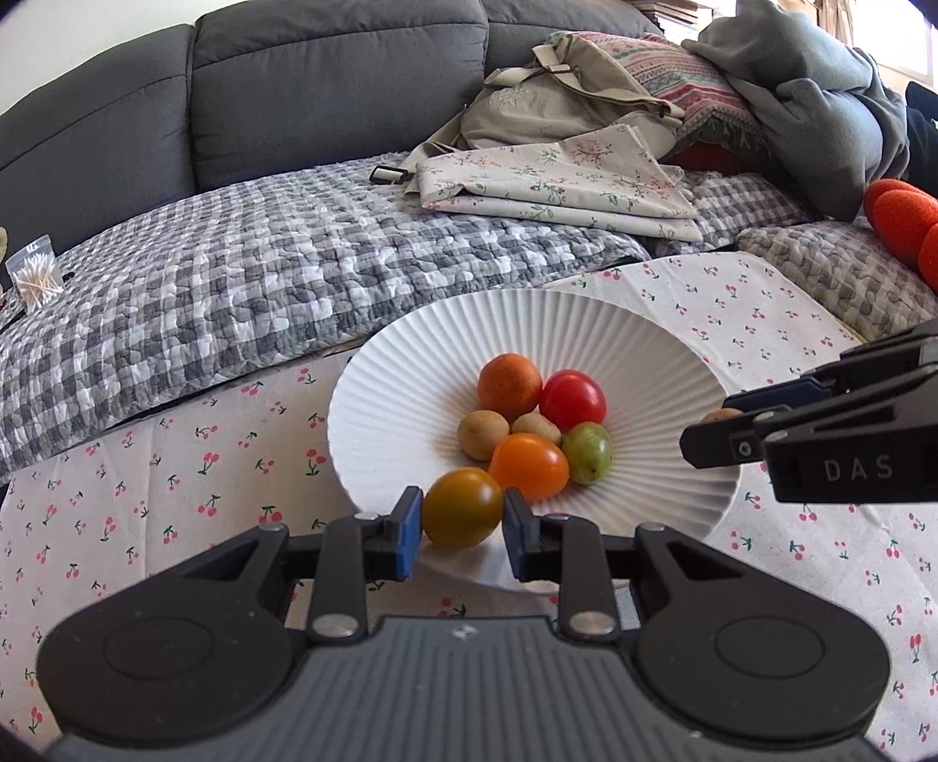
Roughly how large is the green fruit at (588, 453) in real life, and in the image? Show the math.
True size ≈ 3.0 cm
Opposite edges: (579, 424), (597, 481)
Size in pixels = √((597 - 579)² + (481 - 424)²) = 60 px
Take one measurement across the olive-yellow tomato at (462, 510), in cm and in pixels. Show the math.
True size ≈ 2.9 cm
Opposite edges: (462, 468), (462, 548)
Size in pixels = 548 - 468 = 80 px
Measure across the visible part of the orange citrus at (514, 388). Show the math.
True size ≈ 3.6 cm
Opposite edges: (481, 370), (538, 402)
Size in pixels = √((538 - 481)² + (402 - 370)²) = 65 px
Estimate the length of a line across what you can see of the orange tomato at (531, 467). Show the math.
True size ≈ 3.8 cm
Opposite edges: (496, 446), (564, 487)
Size in pixels = √((564 - 496)² + (487 - 446)²) = 79 px
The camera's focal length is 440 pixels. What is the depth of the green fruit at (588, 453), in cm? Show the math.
Depth = focal length · true size / size in pixels = 440 · 3.0 / 60 = 22.0 cm
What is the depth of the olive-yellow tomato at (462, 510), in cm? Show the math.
Depth = focal length · true size / size in pixels = 440 · 2.9 / 80 = 15.9 cm
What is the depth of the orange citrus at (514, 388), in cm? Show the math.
Depth = focal length · true size / size in pixels = 440 · 3.6 / 65 = 24.4 cm
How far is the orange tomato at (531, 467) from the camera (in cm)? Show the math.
Depth = focal length · true size / size in pixels = 440 · 3.8 / 79 = 21.2 cm
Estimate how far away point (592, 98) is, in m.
0.541
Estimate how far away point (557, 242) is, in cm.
37.4
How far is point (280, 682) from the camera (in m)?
0.043
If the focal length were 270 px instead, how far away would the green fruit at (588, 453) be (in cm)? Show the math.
Depth = focal length · true size / size in pixels = 270 · 3.0 / 60 = 13.5 cm
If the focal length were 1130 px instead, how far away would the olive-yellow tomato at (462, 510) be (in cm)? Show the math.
Depth = focal length · true size / size in pixels = 1130 · 2.9 / 80 = 41.0 cm
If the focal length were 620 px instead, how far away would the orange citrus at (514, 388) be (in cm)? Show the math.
Depth = focal length · true size / size in pixels = 620 · 3.6 / 65 = 34.3 cm
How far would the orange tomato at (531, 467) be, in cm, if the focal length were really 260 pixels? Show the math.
Depth = focal length · true size / size in pixels = 260 · 3.8 / 79 = 12.5 cm
